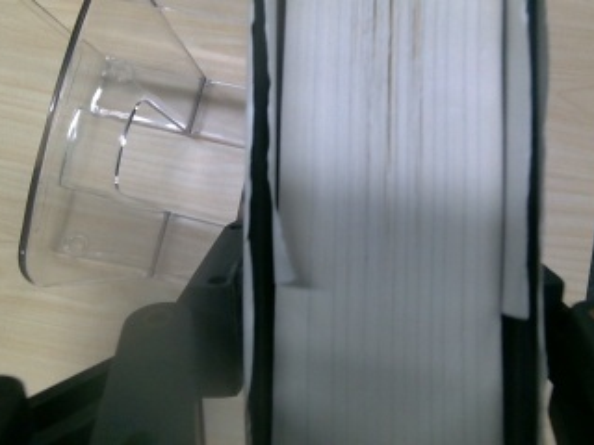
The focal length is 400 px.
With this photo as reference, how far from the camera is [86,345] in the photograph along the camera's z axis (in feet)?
0.93

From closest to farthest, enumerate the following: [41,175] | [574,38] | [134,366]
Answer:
[134,366]
[41,175]
[574,38]

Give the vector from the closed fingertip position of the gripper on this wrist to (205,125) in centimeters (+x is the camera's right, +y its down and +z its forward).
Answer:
(-7.9, -7.4, 17.2)

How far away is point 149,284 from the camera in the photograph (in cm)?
28.0

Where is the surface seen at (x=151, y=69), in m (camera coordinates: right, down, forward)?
(-0.102, -0.108, 0.288)

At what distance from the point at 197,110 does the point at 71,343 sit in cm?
18.2

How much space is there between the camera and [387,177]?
69mm

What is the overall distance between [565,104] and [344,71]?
26.2cm

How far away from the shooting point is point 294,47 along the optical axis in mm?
71

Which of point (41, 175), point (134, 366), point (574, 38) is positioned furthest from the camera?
point (574, 38)

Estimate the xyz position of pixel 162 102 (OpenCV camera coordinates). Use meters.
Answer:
(-0.094, -0.084, 0.288)

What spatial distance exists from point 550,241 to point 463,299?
23.4 centimetres

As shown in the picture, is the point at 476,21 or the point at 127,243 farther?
the point at 127,243

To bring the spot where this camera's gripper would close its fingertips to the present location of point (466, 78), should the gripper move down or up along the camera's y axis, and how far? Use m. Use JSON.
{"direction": "up", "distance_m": 0.031}

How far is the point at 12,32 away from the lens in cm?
30.4

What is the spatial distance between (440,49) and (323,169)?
0.095 ft

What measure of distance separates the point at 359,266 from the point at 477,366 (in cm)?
2.6

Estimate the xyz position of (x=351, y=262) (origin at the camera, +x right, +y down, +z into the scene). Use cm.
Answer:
(1.0, 0.7, 7.0)

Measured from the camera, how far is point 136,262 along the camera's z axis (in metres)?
0.28

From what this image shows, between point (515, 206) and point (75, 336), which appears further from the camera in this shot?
point (75, 336)

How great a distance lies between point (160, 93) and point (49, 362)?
20.0 cm

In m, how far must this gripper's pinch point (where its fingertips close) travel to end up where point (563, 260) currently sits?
0.21

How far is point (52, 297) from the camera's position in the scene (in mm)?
287

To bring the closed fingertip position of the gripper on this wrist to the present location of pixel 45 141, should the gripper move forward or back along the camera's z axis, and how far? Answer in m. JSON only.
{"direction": "forward", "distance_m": 0.045}

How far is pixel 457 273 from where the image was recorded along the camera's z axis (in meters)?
0.07

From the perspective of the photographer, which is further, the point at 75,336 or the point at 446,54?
the point at 75,336

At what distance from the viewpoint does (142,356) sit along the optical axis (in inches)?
2.52
